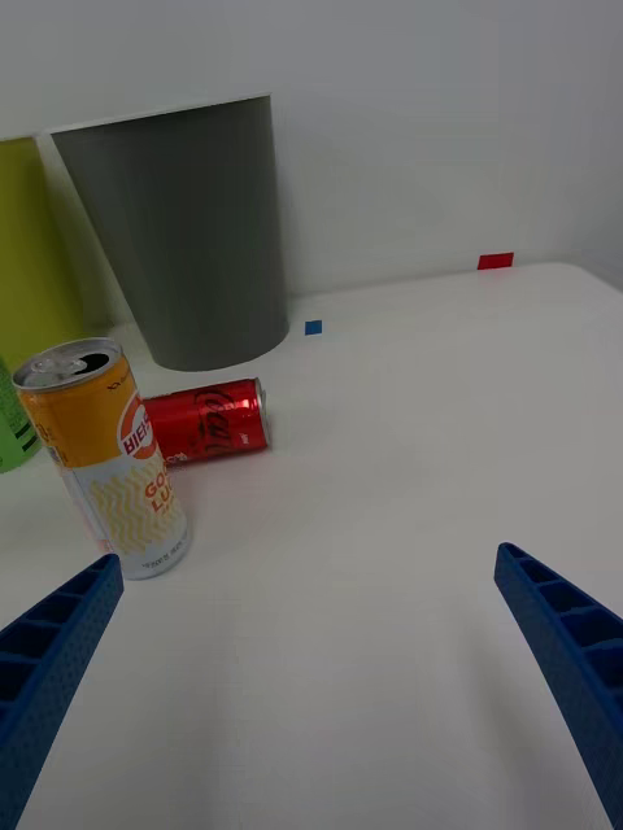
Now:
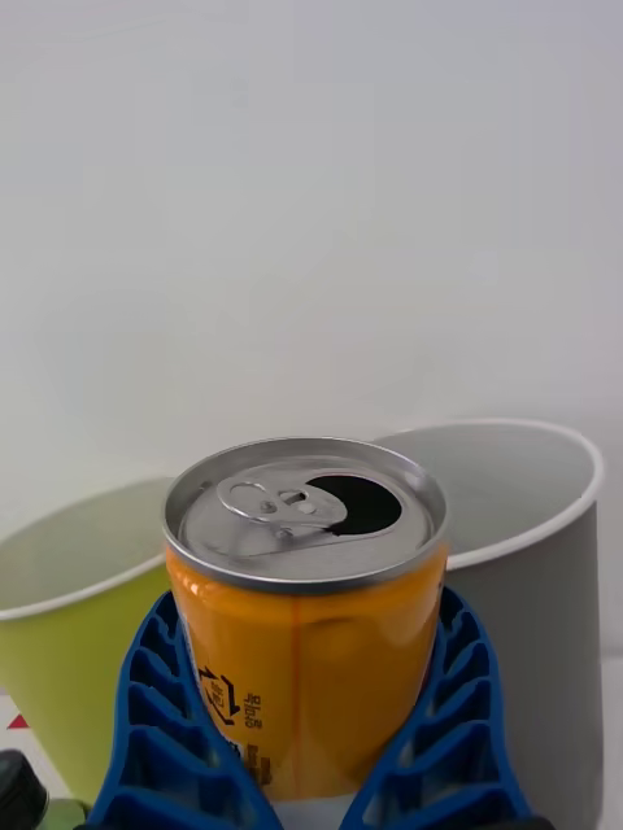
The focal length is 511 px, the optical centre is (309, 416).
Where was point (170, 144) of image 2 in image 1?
out of view
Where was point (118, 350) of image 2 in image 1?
out of view
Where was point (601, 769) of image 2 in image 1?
[286, 326]
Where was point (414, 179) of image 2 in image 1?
out of view
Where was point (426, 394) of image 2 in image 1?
[186, 80]
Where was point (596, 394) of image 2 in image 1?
[303, 90]
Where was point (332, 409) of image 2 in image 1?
[116, 88]
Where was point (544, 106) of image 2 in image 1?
out of view
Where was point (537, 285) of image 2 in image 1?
out of view
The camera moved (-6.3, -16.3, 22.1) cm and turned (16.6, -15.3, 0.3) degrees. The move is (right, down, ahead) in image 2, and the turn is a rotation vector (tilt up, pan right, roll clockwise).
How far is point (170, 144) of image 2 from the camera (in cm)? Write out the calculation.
Same point in image 1: out of view, so can't triangulate
Depth by eye ≈ 36.7 cm
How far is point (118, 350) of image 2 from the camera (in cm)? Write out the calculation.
Same point in image 1: out of view, so can't triangulate
Depth by eye ≈ 41.4 cm
